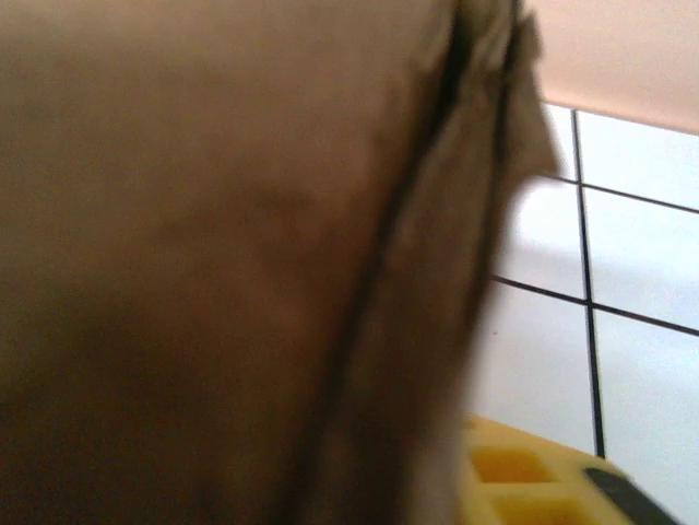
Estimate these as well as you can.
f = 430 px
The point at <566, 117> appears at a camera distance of 0.330 meters.
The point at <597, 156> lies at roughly 0.299 meters from the camera.
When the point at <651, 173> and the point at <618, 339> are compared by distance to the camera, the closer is the point at <618, 339>.
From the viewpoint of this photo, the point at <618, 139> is 0.316 meters away.
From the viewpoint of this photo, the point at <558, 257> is 0.234 meters away.
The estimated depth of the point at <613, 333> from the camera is 0.205 meters.
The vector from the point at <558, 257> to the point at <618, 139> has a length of 0.147 meters.
